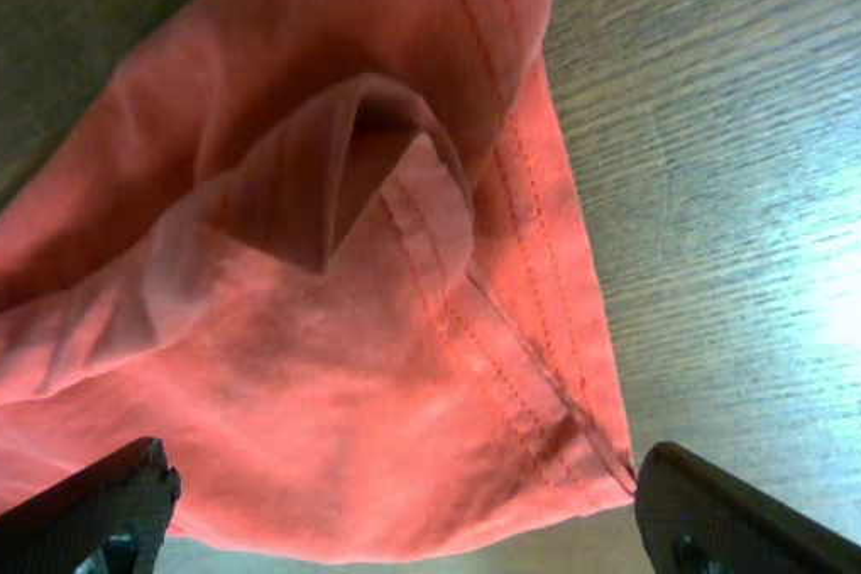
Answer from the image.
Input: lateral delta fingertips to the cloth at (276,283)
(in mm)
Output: Left: 31 mm
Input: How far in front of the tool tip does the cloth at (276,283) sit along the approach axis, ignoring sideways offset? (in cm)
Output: About 4.7 cm
